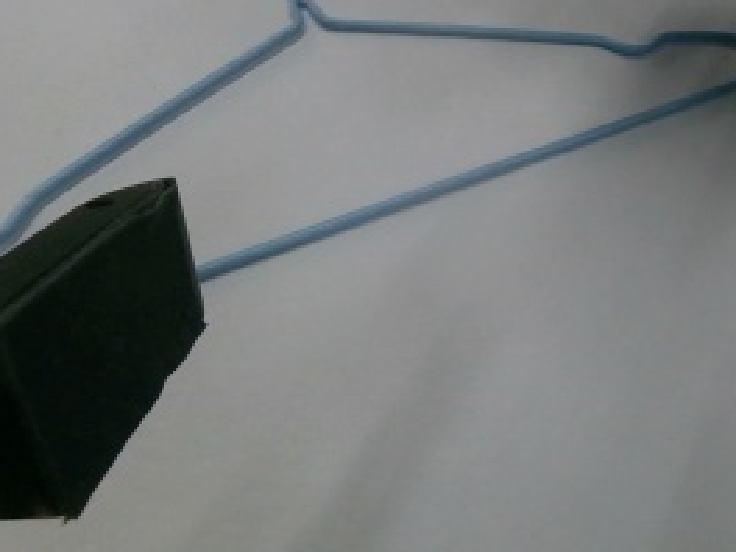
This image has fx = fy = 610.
Compute the depth difference, the spot at pixel (589, 96) minus the spot at pixel (436, 386).
Roughly 6.5 centimeters farther from the camera.
Determine the distance from the spot at pixel (678, 263) to the spot at pixel (508, 51).
Somewhere around 12.3 centimeters.
Please compare the spot at pixel (344, 383) and the spot at pixel (508, 51) and say which is nearer to the camera.
That's the spot at pixel (344, 383).
How far off is the spot at pixel (678, 263) from whoever took this picture?
It's 21.4 centimeters away.
I need the actual distance from the spot at pixel (344, 383) to the spot at pixel (589, 96), not the on-screen one.
~16.6 centimeters
